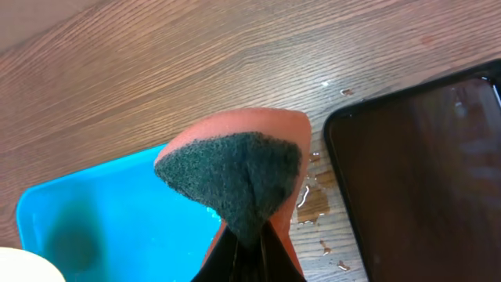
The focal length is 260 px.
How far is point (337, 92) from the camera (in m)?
0.298
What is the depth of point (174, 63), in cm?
35.0
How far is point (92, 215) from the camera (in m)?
0.386
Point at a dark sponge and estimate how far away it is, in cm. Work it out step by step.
Position in the image: (233, 171)
Opposite edges: (201, 140), (281, 204)
Span in pixels = √((281 - 201)² + (204 - 140)²) = 102 px
Actual span ≈ 3.5 cm
Depth = focal length × actual span / span in pixels = 260 × 3.5 / 102 = 8.9 cm
